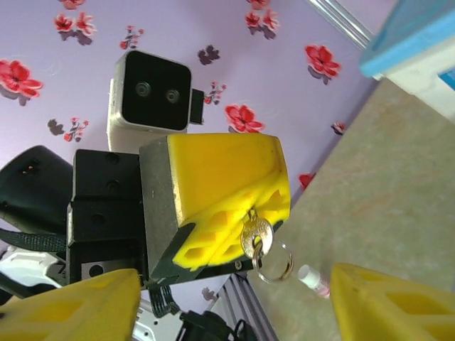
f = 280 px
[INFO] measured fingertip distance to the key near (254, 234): 0.017m
